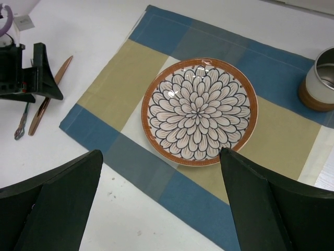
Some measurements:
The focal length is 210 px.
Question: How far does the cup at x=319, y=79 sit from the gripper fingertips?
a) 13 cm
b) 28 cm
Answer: b

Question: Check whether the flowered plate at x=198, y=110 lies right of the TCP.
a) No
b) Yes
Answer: b

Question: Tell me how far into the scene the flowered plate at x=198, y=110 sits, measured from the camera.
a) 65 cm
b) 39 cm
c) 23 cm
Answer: b

